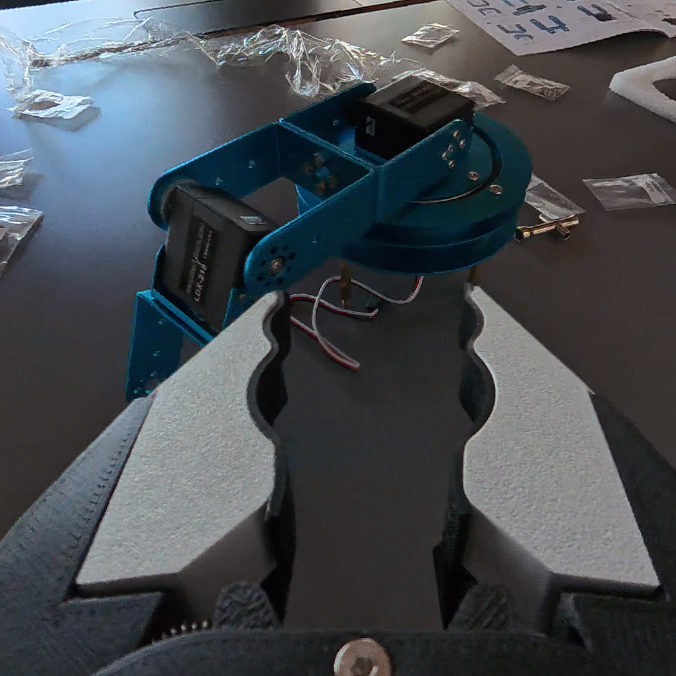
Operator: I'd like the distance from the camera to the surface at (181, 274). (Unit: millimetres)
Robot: Around 182 millimeters.
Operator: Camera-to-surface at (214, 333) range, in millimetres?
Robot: Around 180 millimeters.
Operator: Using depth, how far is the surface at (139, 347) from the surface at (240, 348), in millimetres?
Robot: Around 120 millimeters.
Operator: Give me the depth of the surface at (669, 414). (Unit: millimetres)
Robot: Around 225 millimeters.
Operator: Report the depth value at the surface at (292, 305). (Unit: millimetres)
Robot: Around 277 millimeters.
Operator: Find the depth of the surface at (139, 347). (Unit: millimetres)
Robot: Around 211 millimeters.
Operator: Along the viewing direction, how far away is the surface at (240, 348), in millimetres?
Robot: Around 108 millimeters.
